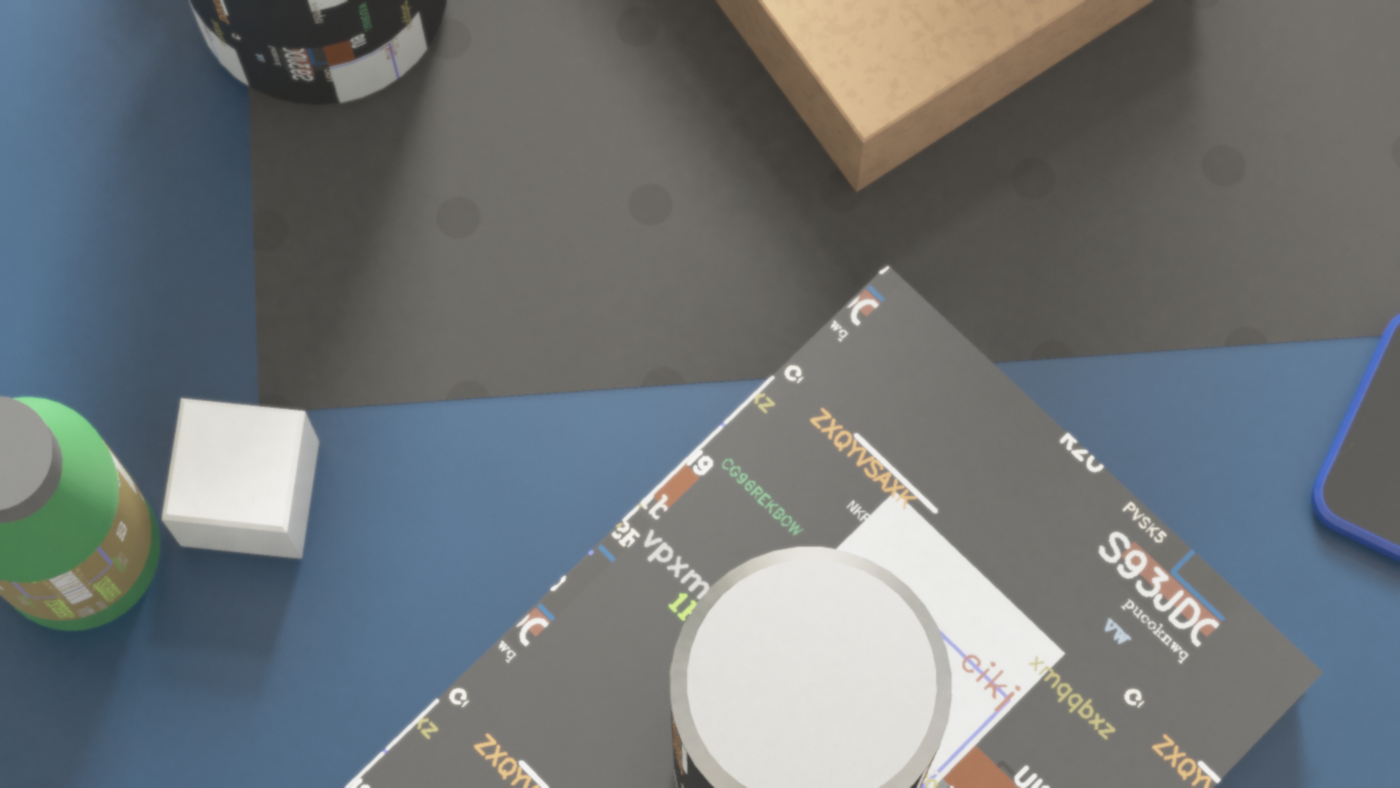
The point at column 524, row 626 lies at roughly 83 cm from the camera.
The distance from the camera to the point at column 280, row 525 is 83 cm.
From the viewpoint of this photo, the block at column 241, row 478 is 83 cm away.
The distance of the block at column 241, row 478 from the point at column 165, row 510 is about 2 cm.
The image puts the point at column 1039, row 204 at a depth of 89 cm.
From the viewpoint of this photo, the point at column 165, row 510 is 83 cm away.
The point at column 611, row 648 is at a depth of 83 cm.
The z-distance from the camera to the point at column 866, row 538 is 84 cm.
